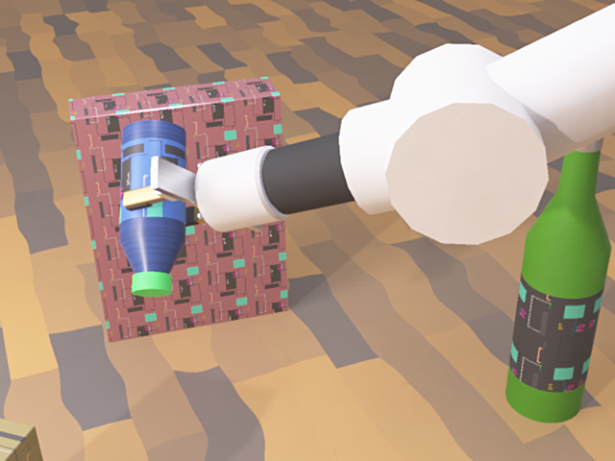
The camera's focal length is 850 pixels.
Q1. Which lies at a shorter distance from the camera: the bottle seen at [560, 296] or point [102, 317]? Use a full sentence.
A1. Of the bottle seen at [560, 296] and point [102, 317], the one in front from the camera's view is the bottle seen at [560, 296].

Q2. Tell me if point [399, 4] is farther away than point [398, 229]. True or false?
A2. True.

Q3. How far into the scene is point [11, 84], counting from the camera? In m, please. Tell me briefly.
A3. The distance between the lens and point [11, 84] is 1.68 m.

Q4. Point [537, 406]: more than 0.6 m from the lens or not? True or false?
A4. True.

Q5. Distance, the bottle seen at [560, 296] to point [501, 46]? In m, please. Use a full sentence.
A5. The Euclidean distance from the bottle seen at [560, 296] to point [501, 46] measures 1.18 m.

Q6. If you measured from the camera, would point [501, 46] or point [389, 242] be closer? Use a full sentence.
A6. Measured from the camera, the closer of point [501, 46] and point [389, 242] is point [389, 242].

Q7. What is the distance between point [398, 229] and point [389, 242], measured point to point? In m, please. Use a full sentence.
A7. The direct distance between point [398, 229] and point [389, 242] works out to 0.04 m.

